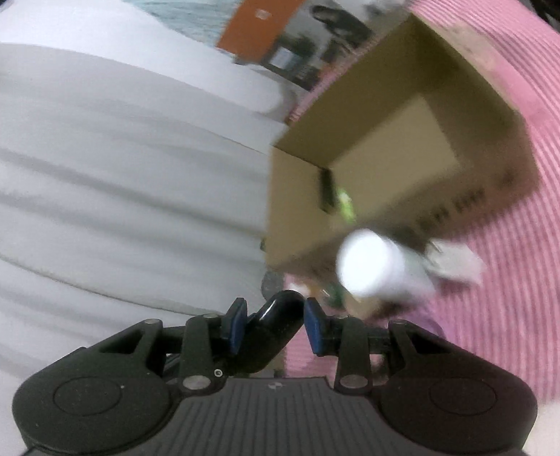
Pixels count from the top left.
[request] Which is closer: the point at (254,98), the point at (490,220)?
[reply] Pretty sure it's the point at (490,220).
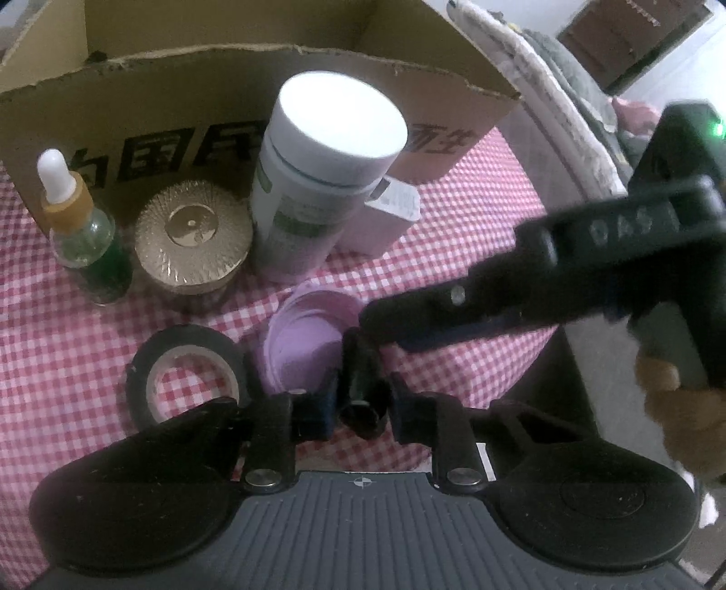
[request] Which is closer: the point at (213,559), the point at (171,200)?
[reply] Pretty sure it's the point at (213,559).
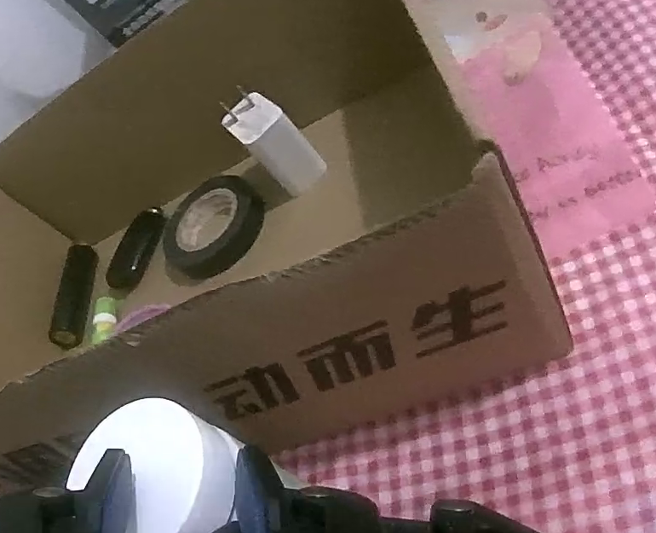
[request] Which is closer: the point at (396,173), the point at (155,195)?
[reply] Pretty sure it's the point at (396,173).
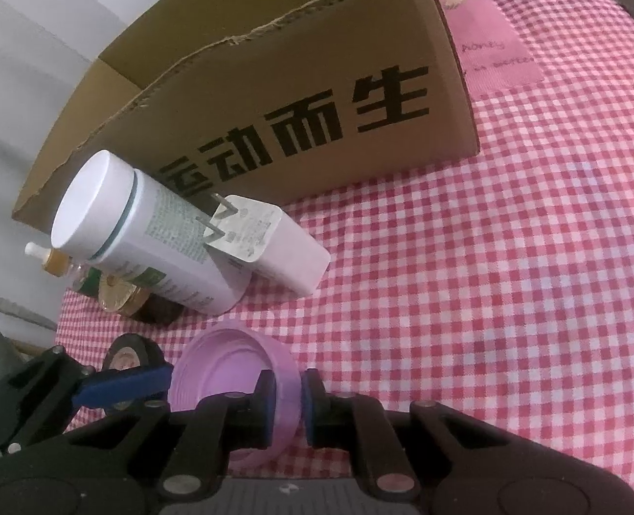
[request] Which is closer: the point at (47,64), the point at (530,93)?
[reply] Pretty sure it's the point at (530,93).
